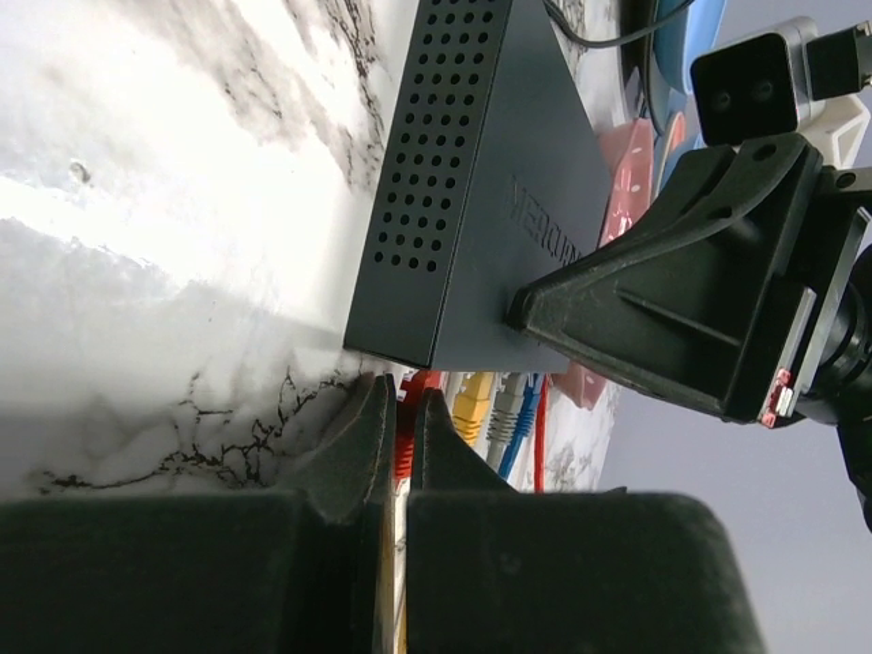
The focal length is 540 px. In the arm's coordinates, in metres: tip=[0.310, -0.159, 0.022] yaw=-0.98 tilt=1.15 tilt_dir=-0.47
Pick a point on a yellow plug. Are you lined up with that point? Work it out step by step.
Yellow plug: pixel (473, 398)
Going straight down, the gripper lands at: (379, 390)
Offset right in the image ≈ 0.033 m
Offset up in the image ≈ -0.016 m
Image right, in the arm's axes = (cos(yaw), sin(yaw)) = (cos(-0.98), sin(-0.98)) = (0.557, -0.830)
Image up, in the arm's axes = (-sin(yaw), cos(yaw)) = (0.830, 0.557)
Move = offset right · image right + offset up · image up = 0.033 · (0.557, -0.830) + (-0.016) · (0.830, 0.557) = (0.005, -0.036) m
Target = tip + move = (0.310, -0.159) + (0.005, -0.036) = (0.315, -0.195) m
Length of the move = √(0.005² + (-0.036)²) = 0.036 m
Lined up (within 0.02 m)? 0.036 ≥ 0.02, so no
